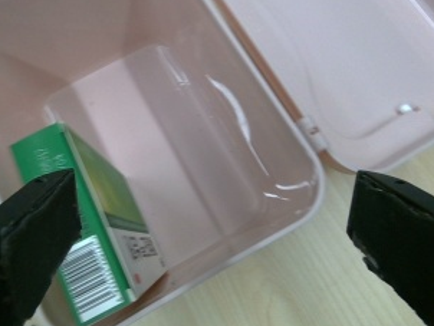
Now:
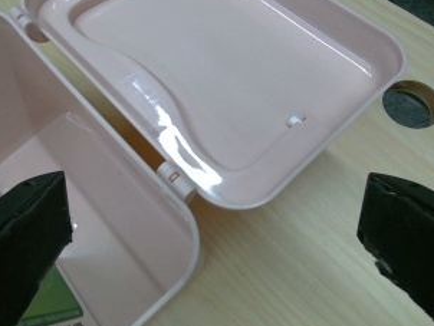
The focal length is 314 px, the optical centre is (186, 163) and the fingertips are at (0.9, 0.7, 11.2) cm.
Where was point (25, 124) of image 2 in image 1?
[117, 44]
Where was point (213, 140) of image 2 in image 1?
[328, 106]
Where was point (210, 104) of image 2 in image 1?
[330, 73]
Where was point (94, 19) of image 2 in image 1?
out of view
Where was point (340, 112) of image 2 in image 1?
out of view
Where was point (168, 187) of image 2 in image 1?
[305, 138]
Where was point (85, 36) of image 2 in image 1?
out of view
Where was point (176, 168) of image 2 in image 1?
[314, 124]
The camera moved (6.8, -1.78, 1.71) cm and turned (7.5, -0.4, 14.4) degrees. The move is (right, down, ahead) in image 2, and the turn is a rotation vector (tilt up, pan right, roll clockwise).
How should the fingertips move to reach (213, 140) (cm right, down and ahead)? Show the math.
In image 1: (328, 106)
Lens distortion: small
Without the rotation = (328, 106) rotated by (-7.5, 0.4, -14.4) degrees = (314, 114)
Shift in x = 314 − 213 = 101 px
Pixels from centre = 314 − 186 = 128 px
Depth = (focal length × move right − pixels from centre × move ahead) / shift = (314 × 6.8 − 128 × 1.71) / 101 = (2135.2 − 218.88) / 101 = 1916.32 / 101 = 19.0 cm
Right of the camera = (x − centre x) × depth / focal length = (213 − 186) × 19.0 / 314 = 1.6 cm
Down from the camera = (y − centre y) × depth / focal length = (140 − 163) × 19.0 / 314 = -1.4 cm
From the fingertips = (right, down, depth) − fingertips = (1.6, -1.4, 19.0) − (0.9, 0.7, 11.2) = (0.7, -2.1, 7.8) cm
Between the fingers? no
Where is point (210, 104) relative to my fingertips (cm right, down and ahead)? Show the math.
In image 1: (330, 73)
Lens distortion: small
Without the rotation = (330, 73) rotated by (-7.5, 0.4, -14.4) degrees = (307, 84)
Shift in x = 307 − 210 = 97 px
Pixels from centre = 307 − 186 = 121 px
Depth = (focal length × move right − pixels from centre × move ahead) / shift = (314 × 6.8 − 121 × 1.71) / 97 = (2135.2 − 206.91) / 97 = 1928.29 / 97 = 19.9 cm
Right of the camera = (x − centre x) × depth / focal length = (210 − 186) × 19.9 / 314 = 1.5 cm
Down from the camera = (y − centre y) × depth / focal length = (104 − 163) × 19.9 / 314 = -3.7 cm
From the fingertips = (right, down, depth) − fingertips = (1.5, -3.7, 19.9) − (0.9, 0.7, 11.2) = (0.6, -4.4, 8.7) cm
Between the fingers? no
